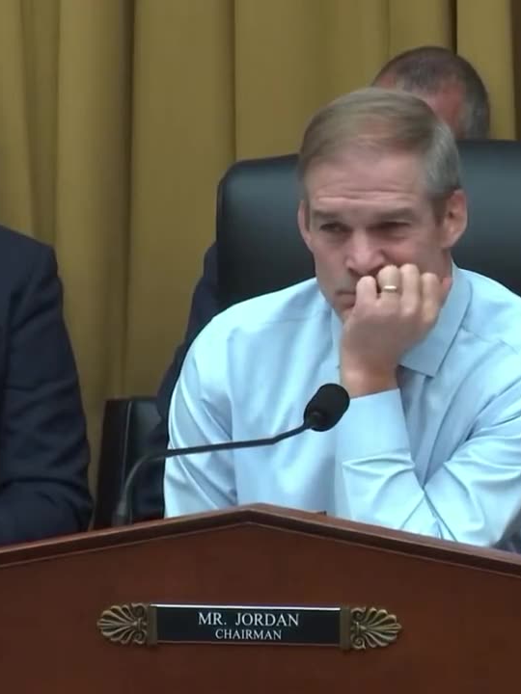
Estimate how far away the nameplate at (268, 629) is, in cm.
996.5
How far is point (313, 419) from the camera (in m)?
10.35
